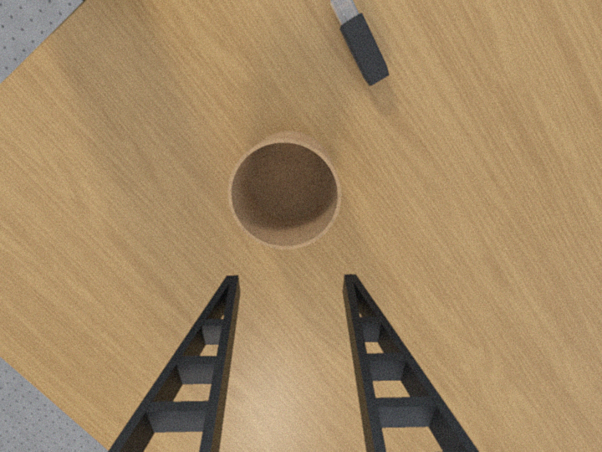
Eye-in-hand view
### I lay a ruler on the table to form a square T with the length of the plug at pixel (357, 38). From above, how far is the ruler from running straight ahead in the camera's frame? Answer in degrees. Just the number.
60

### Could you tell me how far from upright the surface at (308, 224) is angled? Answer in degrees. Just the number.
1

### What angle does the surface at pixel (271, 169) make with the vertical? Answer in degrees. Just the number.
90

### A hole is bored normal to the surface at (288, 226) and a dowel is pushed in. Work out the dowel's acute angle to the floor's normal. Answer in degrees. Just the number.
89

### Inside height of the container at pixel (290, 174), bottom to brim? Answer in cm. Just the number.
5.3

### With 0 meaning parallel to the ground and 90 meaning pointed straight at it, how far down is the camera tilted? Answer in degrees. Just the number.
71

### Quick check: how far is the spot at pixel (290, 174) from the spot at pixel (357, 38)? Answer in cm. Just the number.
9.4

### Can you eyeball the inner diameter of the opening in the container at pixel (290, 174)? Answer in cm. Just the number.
6.1

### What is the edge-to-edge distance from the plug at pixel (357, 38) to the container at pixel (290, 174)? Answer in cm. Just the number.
4.8

